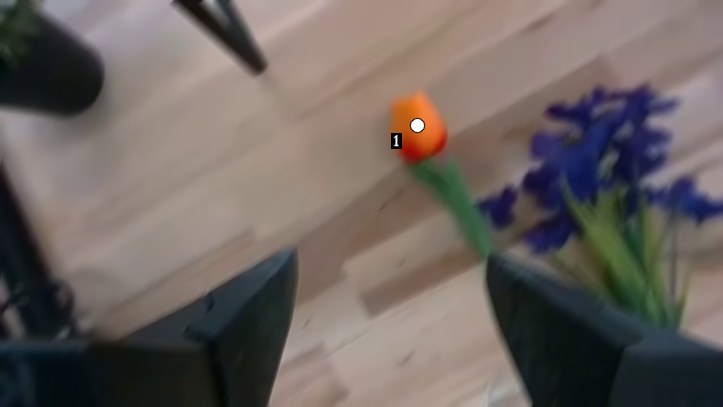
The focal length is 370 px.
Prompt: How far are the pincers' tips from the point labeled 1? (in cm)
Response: roughly 14.5 cm

